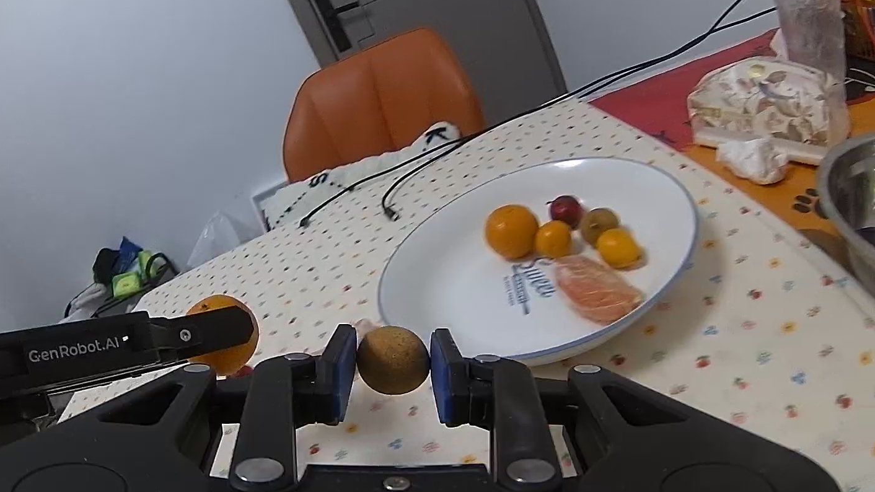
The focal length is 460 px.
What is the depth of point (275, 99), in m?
1.745
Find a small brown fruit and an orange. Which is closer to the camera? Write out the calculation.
Small brown fruit: at (391, 358), depth ≈ 12.4 cm
Orange: at (512, 227), depth ≈ 30.9 cm
Comparison: 12.4 < 30.9
Answer: small brown fruit
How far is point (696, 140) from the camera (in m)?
0.348
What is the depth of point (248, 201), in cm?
188.3
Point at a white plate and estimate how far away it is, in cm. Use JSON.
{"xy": [443, 280], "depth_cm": 33.0}
